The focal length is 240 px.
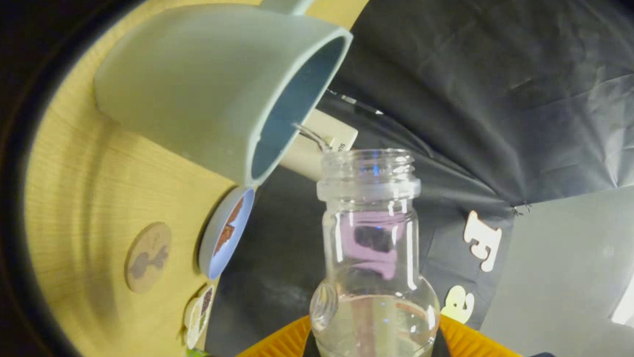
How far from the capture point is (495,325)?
0.91 m

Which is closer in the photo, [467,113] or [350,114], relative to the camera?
[467,113]

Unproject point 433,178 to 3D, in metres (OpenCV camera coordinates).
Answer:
(0.562, -0.015, 1.072)

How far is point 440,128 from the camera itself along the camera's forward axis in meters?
0.94

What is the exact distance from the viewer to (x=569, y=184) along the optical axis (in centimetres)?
74.6

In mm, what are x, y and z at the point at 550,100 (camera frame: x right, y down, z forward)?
(790, -396, 515)

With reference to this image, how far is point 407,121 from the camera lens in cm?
99.7

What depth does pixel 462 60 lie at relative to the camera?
0.60 meters

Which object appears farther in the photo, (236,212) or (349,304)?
(236,212)

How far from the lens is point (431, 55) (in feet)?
2.09

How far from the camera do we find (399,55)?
0.69 metres

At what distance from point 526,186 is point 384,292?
1.43m

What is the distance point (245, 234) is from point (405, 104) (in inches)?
32.65

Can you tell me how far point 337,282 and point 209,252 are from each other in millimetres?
277

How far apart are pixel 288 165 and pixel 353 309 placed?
37.9 centimetres

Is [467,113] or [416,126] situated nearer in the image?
[467,113]

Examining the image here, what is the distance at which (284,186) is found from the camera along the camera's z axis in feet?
2.87

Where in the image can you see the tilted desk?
(83, 193)

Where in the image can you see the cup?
(215,83)

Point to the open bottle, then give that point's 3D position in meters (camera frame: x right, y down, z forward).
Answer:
(375,288), at (0.022, 0.050, 0.083)
